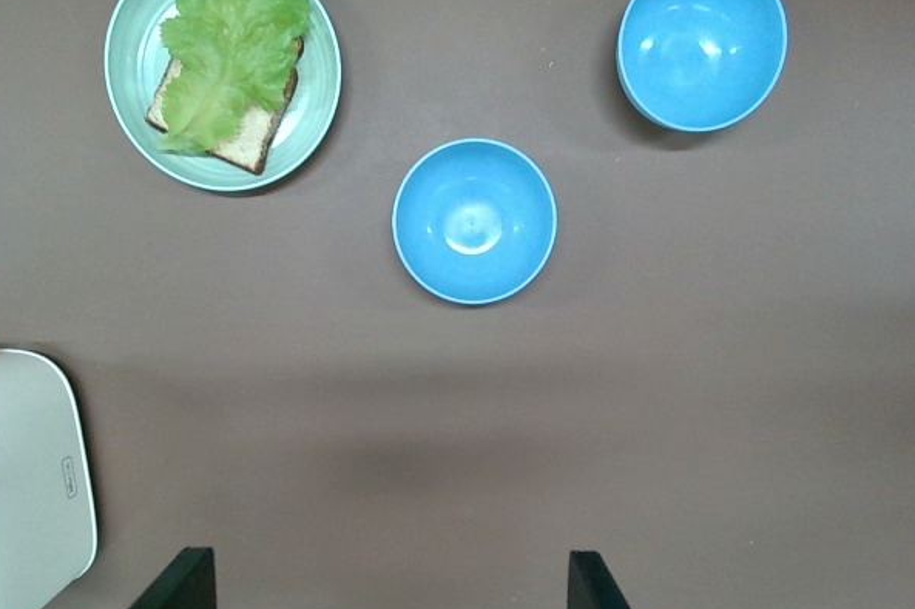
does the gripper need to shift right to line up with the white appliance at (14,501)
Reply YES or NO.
NO

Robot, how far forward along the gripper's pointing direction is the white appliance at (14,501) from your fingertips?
29.1 cm

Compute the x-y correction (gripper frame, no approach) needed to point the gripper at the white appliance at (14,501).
31.6 cm to the left, 9.2 cm down

